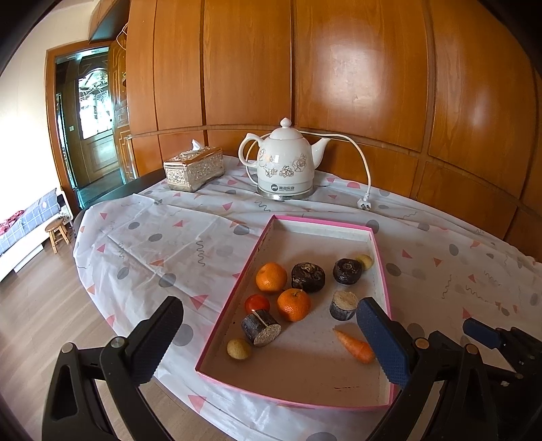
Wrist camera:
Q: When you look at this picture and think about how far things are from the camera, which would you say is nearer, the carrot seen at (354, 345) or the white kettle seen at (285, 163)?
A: carrot
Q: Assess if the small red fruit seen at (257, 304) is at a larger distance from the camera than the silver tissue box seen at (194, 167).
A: no
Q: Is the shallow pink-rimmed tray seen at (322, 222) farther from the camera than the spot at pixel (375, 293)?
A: yes
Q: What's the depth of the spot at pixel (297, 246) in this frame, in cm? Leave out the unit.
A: 35.0
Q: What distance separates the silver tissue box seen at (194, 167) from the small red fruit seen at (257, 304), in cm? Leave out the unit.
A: 46.3
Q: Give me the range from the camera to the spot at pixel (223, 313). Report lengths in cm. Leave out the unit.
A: 21.2
